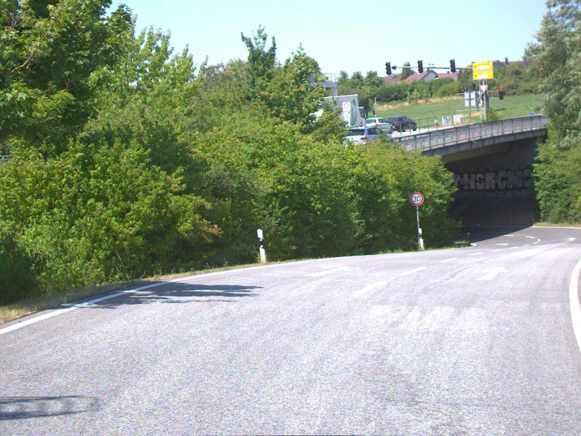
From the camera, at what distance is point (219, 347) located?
470 inches

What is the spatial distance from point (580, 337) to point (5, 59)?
7809 mm

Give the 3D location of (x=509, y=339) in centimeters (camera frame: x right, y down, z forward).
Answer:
(229, 127, 1304)

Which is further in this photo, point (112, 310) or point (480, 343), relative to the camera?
point (112, 310)

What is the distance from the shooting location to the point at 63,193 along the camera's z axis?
25398 millimetres

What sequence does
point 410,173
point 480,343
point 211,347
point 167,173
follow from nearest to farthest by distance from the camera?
point 211,347, point 480,343, point 167,173, point 410,173

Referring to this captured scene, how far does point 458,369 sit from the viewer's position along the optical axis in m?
10.8

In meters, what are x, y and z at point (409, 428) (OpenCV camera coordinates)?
(0.77, 1.35, 8.03)

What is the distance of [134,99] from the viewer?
3594 cm

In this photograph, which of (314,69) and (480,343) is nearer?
(480,343)

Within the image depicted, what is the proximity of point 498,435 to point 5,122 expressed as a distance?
9160 mm

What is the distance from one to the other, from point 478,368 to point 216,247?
2005 cm

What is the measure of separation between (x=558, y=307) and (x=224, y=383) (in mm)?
8449

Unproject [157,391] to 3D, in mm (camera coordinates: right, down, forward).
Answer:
(-998, 1292, 9329)

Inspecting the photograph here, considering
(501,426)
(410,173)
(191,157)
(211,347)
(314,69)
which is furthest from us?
(410,173)

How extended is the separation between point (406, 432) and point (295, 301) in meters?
9.22

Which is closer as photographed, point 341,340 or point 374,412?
point 374,412

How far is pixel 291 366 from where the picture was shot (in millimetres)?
10837

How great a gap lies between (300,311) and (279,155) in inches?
817

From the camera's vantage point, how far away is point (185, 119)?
1249 inches

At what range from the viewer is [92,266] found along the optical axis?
75.0 ft

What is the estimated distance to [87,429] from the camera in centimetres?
792

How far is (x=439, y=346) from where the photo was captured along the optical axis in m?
12.3
